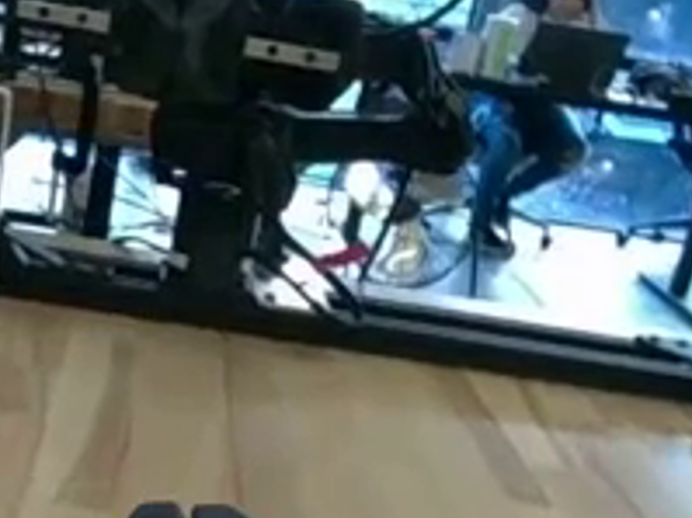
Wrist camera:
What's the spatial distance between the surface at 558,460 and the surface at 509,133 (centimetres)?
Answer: 431.4 cm.
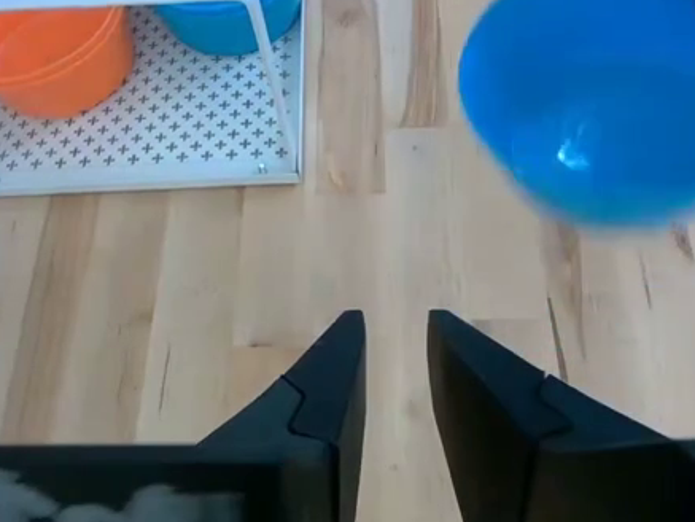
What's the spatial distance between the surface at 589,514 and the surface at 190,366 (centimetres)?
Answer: 25.6 cm.
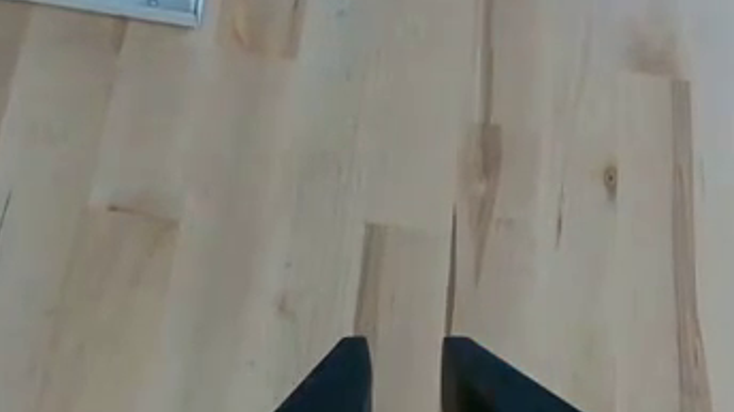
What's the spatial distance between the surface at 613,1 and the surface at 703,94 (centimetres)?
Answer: 7.4 cm.
